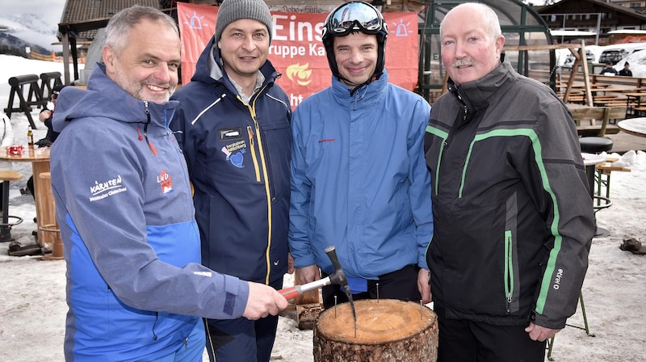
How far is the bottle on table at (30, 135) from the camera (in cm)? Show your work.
Opposite edges: (29, 126), (31, 148)
True size ≈ 32.3 cm
Size in pixels = √((31 - 29)² + (148 - 126)²) = 22 px
Focal length ≈ 530 px
Distance = focal length · true size / size in pixels = 530 · 32.3 / 22 = 778.1 cm
